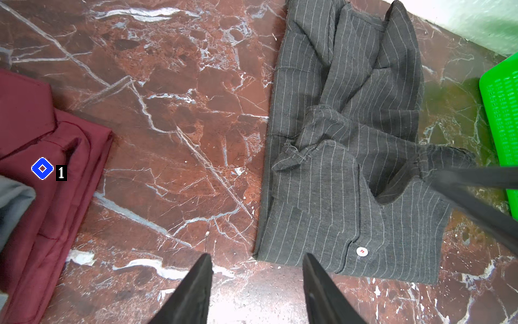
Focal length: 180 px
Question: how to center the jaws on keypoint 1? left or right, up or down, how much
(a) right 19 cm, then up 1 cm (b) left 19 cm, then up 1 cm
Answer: (b) left 19 cm, then up 1 cm

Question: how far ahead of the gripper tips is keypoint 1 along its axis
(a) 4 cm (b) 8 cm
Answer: (b) 8 cm

